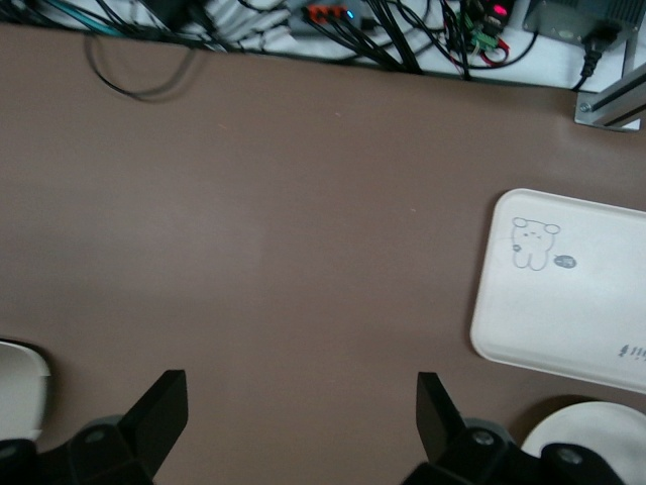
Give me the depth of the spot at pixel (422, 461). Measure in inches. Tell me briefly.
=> The depth of the spot at pixel (422, 461) is 19 inches.
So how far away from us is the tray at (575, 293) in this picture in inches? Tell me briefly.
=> The depth of the tray at (575, 293) is 19 inches.
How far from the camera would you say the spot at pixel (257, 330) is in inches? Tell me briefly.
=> The spot at pixel (257, 330) is at a depth of 20 inches.
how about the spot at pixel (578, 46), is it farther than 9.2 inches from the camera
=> Yep
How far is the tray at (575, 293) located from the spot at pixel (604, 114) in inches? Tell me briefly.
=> The distance separating the tray at (575, 293) and the spot at pixel (604, 114) is roughly 9 inches.
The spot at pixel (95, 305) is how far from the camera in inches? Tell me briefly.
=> From the viewpoint of this photo, the spot at pixel (95, 305) is 21 inches away.
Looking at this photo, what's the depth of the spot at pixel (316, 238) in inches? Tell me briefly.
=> The distance between the lens and the spot at pixel (316, 238) is 20 inches.
